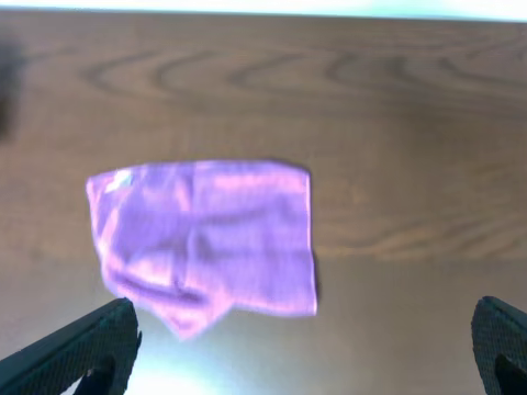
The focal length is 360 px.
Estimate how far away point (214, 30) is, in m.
0.51
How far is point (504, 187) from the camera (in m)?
0.48
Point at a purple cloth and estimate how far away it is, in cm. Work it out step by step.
Pixel: (203, 245)
Edge pixels: (99, 255), (310, 243)
Apparent span = √((310 - 99)² + (255 - 243)²) = 211 px
Physical span ≈ 25.8 cm
Distance = focal length × physical span / apparent span = 360 × 25.8 / 211 = 44.0 cm
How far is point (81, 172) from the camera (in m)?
0.46
